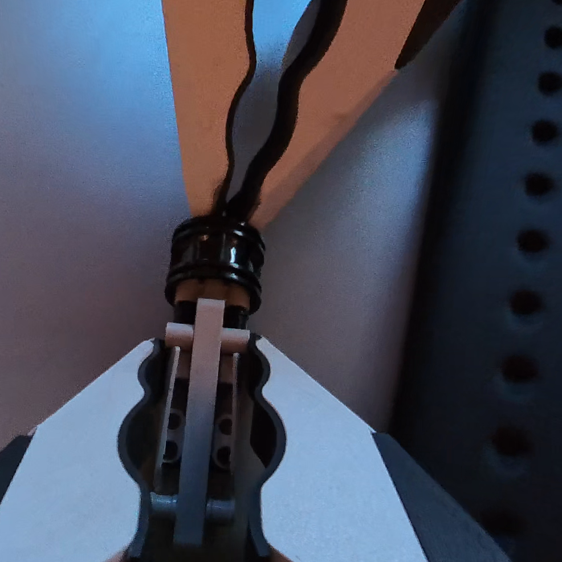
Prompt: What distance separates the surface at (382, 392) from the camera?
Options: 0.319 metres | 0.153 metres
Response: 0.153 metres

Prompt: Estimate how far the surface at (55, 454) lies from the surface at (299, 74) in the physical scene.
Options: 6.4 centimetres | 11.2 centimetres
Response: 11.2 centimetres

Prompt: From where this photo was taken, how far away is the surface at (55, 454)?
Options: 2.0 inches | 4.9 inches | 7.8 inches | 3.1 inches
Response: 3.1 inches

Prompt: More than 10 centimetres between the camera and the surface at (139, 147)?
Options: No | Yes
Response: Yes

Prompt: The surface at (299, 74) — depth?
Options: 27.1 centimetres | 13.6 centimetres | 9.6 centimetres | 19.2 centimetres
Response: 13.6 centimetres

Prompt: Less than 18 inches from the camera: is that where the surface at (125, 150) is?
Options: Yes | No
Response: Yes

